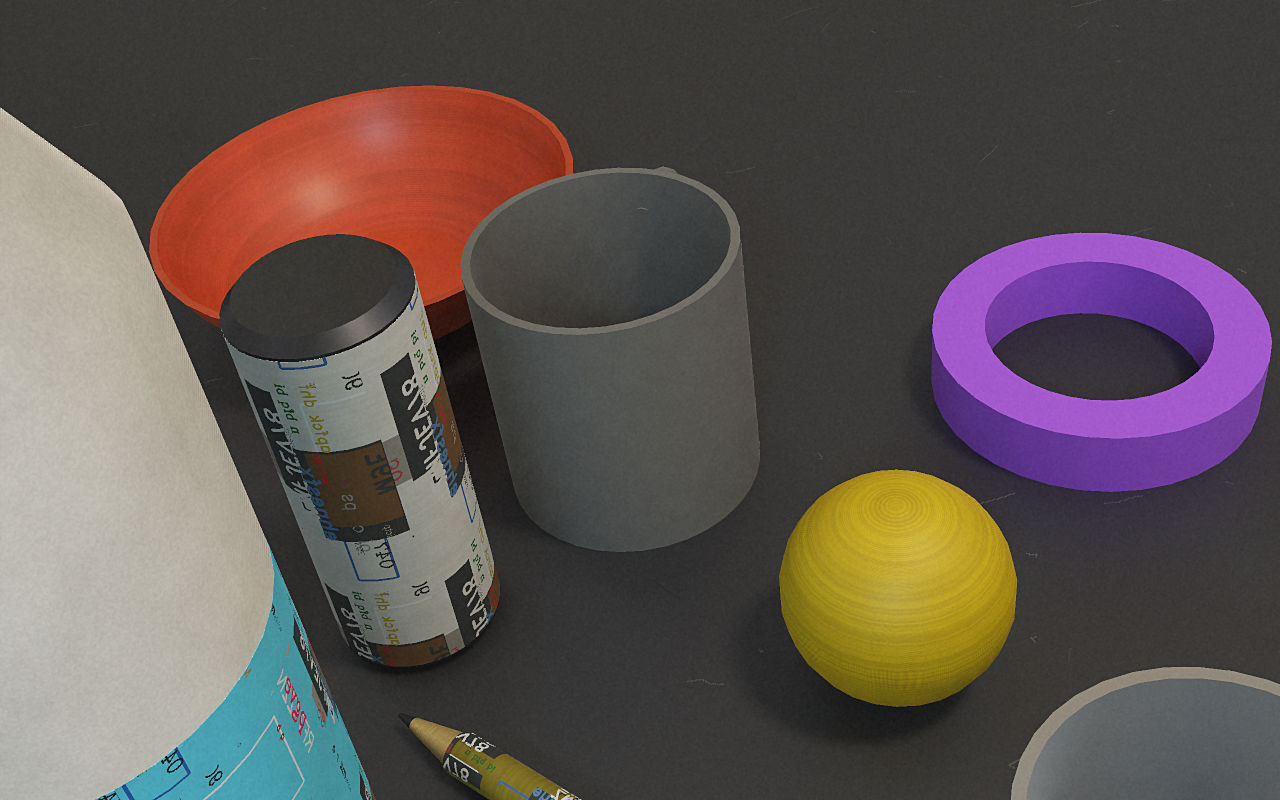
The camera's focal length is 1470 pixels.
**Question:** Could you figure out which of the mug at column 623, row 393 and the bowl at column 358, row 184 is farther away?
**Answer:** bowl

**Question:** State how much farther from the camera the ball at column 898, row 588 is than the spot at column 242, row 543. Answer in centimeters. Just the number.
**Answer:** 12.2

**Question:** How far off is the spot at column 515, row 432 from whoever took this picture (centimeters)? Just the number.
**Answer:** 47.2

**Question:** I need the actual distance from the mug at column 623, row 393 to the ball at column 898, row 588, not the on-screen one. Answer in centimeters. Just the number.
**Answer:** 10.5

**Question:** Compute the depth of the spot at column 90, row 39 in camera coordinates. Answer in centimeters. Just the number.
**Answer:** 83.2

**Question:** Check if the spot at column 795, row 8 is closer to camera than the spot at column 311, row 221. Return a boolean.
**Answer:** False

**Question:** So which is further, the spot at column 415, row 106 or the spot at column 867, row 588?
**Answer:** spot at column 415, row 106

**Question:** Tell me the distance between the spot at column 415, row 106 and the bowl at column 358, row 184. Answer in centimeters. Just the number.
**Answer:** 4.3

